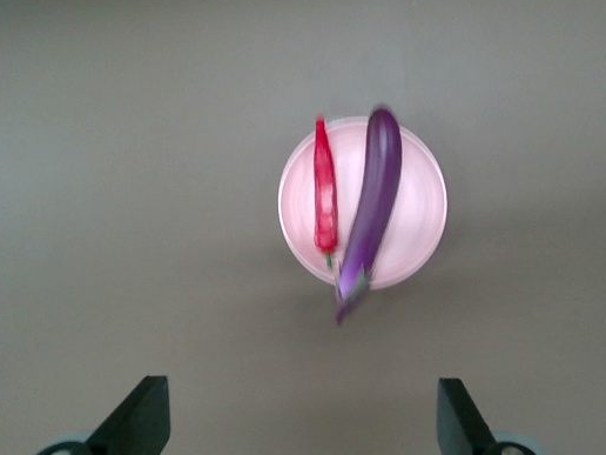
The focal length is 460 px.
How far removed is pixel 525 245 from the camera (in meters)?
0.53

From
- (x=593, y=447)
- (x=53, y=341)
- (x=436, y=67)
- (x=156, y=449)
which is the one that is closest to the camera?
(x=156, y=449)

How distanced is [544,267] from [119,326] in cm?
55.0

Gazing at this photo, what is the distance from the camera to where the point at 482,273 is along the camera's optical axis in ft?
1.78

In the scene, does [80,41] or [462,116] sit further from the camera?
[80,41]

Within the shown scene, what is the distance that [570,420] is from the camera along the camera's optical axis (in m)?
0.55

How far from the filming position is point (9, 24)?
586mm

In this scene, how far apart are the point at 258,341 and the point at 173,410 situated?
0.16 m

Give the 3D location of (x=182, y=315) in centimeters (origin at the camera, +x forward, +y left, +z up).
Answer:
(61.0, 15.6, -11.5)

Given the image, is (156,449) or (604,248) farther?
(604,248)

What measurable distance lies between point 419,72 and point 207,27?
0.855 ft

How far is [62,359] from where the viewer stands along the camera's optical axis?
2.121 ft

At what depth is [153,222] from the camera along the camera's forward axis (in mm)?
597

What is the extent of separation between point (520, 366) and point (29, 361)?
0.66 metres

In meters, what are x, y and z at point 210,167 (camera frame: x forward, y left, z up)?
(0.575, 0.114, 0.075)

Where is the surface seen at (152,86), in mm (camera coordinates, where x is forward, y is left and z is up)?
(571, 186, 175)

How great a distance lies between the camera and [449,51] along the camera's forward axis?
0.51 meters

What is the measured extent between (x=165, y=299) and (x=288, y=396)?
206mm

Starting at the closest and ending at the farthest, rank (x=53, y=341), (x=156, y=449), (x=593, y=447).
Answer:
(x=156, y=449) → (x=593, y=447) → (x=53, y=341)

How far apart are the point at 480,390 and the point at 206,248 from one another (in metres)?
0.39

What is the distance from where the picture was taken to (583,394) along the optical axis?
54.4cm

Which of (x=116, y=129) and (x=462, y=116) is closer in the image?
(x=462, y=116)

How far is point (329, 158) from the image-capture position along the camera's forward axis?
521 mm
